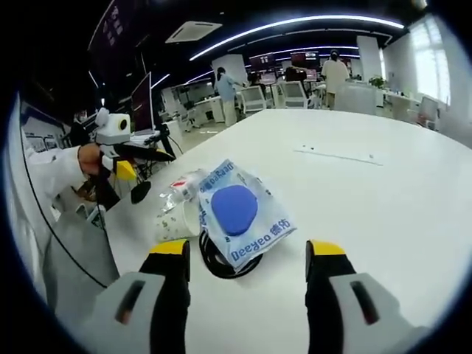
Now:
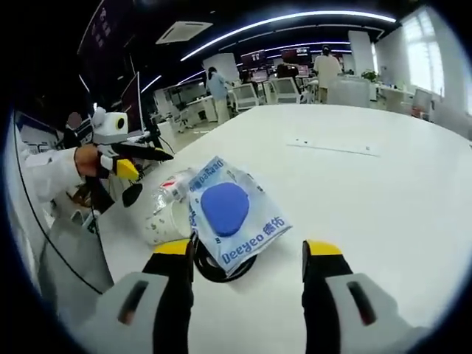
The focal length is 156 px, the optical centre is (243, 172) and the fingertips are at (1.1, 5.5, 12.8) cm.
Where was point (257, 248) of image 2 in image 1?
[264, 247]
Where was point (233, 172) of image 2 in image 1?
[243, 175]
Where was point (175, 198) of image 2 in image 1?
[185, 197]
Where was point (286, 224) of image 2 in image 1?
[291, 226]
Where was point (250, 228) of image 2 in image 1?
[258, 229]
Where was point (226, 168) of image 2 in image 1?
[236, 171]
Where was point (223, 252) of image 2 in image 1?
[232, 250]
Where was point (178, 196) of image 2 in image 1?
[187, 196]
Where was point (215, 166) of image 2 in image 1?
[226, 168]
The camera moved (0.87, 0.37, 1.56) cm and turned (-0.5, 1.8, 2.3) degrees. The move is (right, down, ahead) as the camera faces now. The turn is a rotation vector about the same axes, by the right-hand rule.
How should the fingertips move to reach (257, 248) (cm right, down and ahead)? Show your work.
Match in image 1: (264, 247)
Lens distortion: small
Without the rotation = (264, 247) rotated by (0.5, -1.8, -2.3) degrees = (262, 244)
Disparity in x = 262 - 257 = 5 px, too small to triangulate
Depth: about 16.4 cm
Right of the camera: about 1.5 cm
Down from the camera: about 8.8 cm
Offset = (right, down, depth) - fingertips = (1.5, 8.8, 16.4) - (1.1, 5.5, 12.8) = (0.4, 3.3, 3.6) cm
Is that point where the fingertips would close? no
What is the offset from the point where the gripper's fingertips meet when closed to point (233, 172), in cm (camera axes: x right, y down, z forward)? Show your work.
Match in image 1: (243, 175)
Lens distortion: small
Without the rotation = (243, 175) rotated by (0.5, -1.8, -2.3) degrees = (238, 174)
Disparity in x = 238 - 233 = 5 px, too small to triangulate
Depth: about 29.1 cm
Right of the camera = (x - centre x) * depth / focal length = (233 - 243) * 29.1 / 156 = -1.9 cm
Down from the camera = (y - centre y) * depth / focal length = (172 - 172) * 29.1 / 156 = 0.0 cm
Offset = (right, down, depth) - fingertips = (-1.9, 0.0, 29.1) - (1.1, 5.5, 12.8) = (-3.0, -5.5, 16.3) cm
Is that point where the fingertips would close? no
